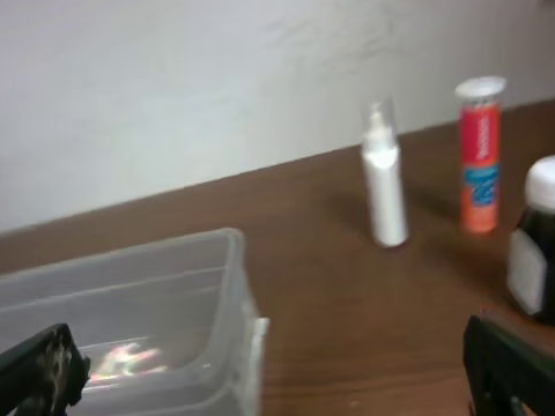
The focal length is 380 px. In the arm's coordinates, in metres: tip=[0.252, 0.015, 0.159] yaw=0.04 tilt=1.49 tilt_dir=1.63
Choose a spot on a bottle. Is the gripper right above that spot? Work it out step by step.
Bottle: pixel (552, 246)
Going straight down, the gripper lands: below the image
Gap right in the image ≈ 0.157 m
Gap up in the image ≈ 0.122 m
Image right, in the arm's axes = (cos(yaw), sin(yaw)) = (cos(0.04), sin(0.04)) = (0.999, 0.040)
Image up, in the arm's axes = (-sin(yaw), cos(yaw)) = (-0.040, 0.999)
Move = gap right × image right + gap up × image up = 0.157 × (0.999, 0.040) + 0.122 × (-0.040, 0.999) = (0.152, 0.128) m
Goal = tip + move = (0.252, 0.015) + (0.152, 0.128) = (0.404, 0.143) m
Distance to move = √(0.152² + 0.128²) = 0.199 m
Lined up (within 0.02 m)? 0.199 ≥ 0.02, so no
